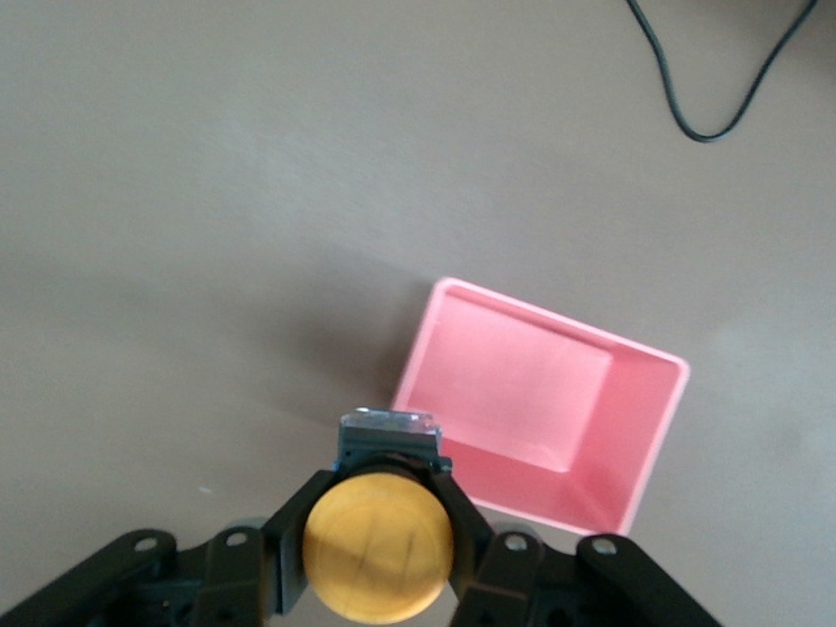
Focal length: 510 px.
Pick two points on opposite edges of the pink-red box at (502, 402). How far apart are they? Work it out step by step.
Real size ~ 14.5 cm
Endpoints: (405, 368), (655, 457)
Apparent size = sqrt((655 - 405)**2 + (457 - 368)**2) = 265 px
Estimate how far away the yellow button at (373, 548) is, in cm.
12.7
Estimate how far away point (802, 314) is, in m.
0.350
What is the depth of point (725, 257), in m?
0.340
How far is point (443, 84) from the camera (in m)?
0.311
